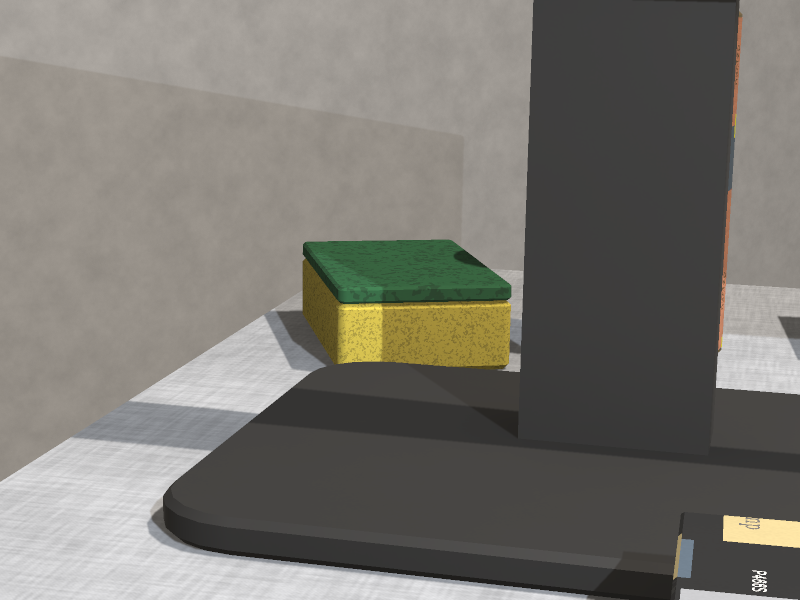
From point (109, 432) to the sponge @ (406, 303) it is 12.7 cm.
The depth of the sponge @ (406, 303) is 57.2 cm.
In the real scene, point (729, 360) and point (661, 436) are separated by 16.0 cm, point to point.
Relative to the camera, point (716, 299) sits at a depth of 44.2 cm.
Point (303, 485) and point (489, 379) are 12.7 cm apart.
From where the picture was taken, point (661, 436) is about 45.4 cm away.
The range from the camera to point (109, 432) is 49.7 cm.
